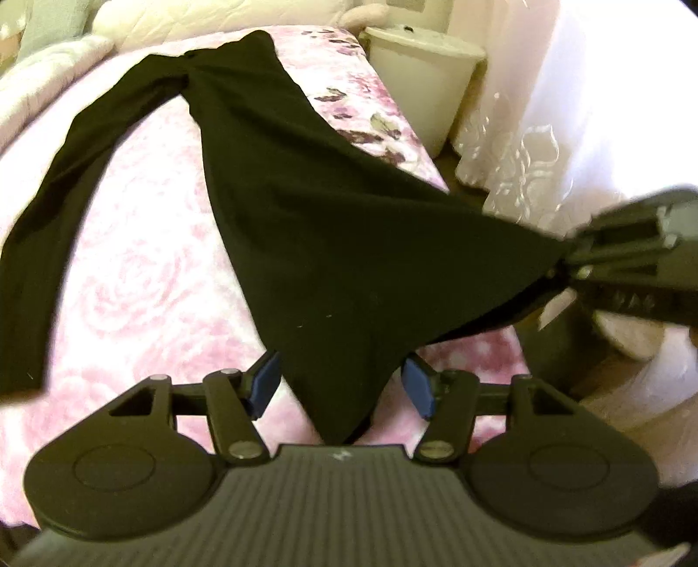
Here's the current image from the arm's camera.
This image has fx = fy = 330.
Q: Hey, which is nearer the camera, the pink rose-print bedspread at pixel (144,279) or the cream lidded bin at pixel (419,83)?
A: pink rose-print bedspread
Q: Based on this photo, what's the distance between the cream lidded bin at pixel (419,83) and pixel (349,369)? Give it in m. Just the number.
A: 1.199
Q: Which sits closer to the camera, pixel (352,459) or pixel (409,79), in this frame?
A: pixel (352,459)
